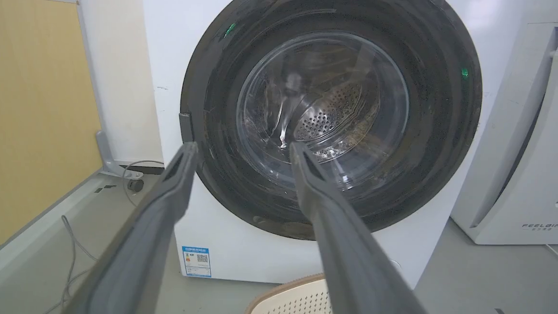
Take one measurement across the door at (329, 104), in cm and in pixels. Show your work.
True span ≈ 47.8 cm
Opposite edges: (180, 104), (480, 104)
Apparent span = 480 − 180 = 300 px
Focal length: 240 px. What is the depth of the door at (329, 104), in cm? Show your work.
Depth = focal length × true span ÷ apparent span = 240 × 47.8 ÷ 300 = 38.2 cm
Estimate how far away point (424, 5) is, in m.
0.309
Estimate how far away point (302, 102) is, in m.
0.463
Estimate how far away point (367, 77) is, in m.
0.416
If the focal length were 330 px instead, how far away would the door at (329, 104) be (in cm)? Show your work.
Depth = focal length × true span ÷ apparent span = 330 × 47.8 ÷ 300 = 52.6 cm
